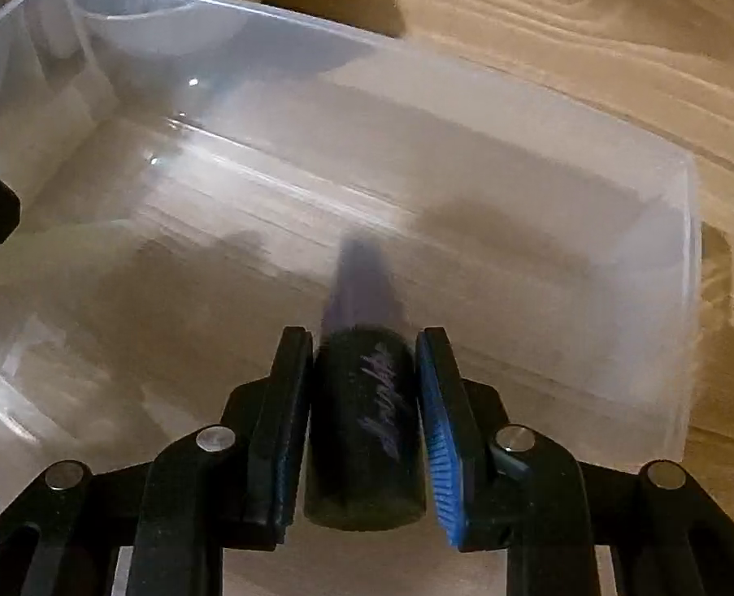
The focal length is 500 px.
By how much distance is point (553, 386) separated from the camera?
0.564ft

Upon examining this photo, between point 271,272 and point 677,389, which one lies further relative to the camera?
point 271,272

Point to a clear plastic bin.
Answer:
(686, 300)

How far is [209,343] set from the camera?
0.558ft

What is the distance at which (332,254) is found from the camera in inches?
7.45

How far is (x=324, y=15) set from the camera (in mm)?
253

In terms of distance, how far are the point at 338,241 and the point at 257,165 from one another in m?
0.050

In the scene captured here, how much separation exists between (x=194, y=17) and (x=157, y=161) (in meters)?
0.074

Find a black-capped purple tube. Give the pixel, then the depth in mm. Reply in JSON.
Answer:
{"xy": [365, 414], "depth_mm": 102}

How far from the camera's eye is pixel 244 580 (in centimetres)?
13.8

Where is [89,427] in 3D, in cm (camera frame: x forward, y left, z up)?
(15.3, 9.5, -4.9)

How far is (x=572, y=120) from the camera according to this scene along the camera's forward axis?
0.427 ft

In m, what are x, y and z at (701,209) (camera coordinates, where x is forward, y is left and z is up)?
(0.212, -0.171, 0.038)

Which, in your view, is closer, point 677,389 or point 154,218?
point 677,389

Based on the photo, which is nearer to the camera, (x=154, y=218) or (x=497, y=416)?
(x=497, y=416)

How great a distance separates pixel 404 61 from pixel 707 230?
179mm

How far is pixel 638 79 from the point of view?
21.2cm

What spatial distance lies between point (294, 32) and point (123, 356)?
0.415 ft

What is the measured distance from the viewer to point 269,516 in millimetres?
70
